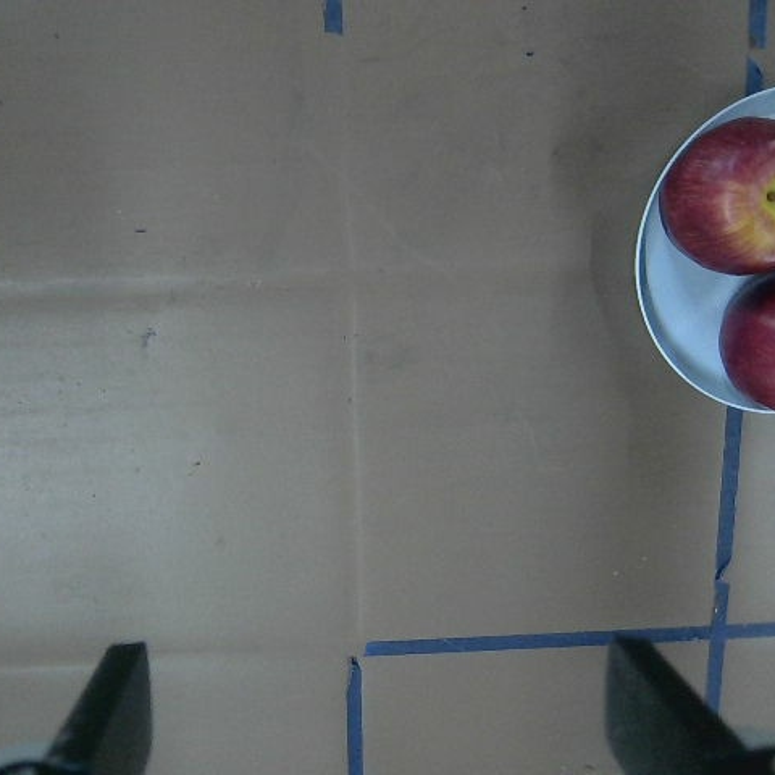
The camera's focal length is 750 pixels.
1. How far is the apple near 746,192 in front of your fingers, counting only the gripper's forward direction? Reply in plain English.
The gripper's remaining advance to be level with the apple near 746,192 is 9 in.
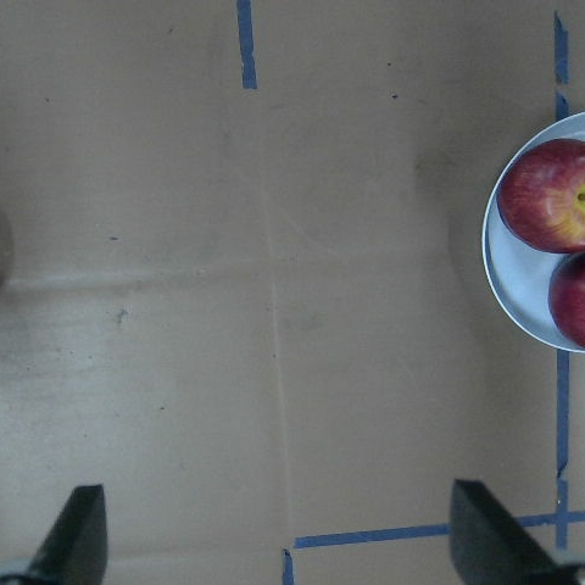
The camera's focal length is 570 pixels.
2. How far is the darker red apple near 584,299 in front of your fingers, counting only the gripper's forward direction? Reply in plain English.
The gripper's remaining advance to be level with the darker red apple near 584,299 is 10 in.
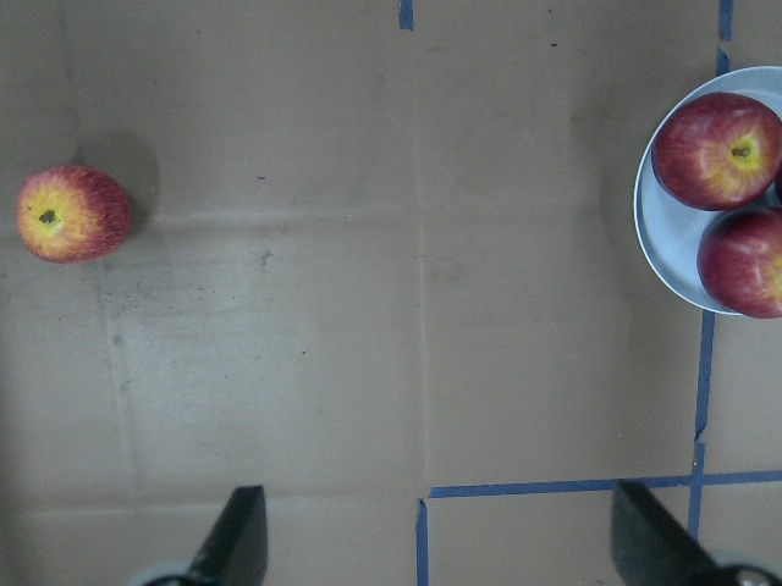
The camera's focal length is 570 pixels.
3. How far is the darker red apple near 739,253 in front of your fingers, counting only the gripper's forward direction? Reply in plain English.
The gripper's remaining advance to be level with the darker red apple near 739,253 is 10 in.
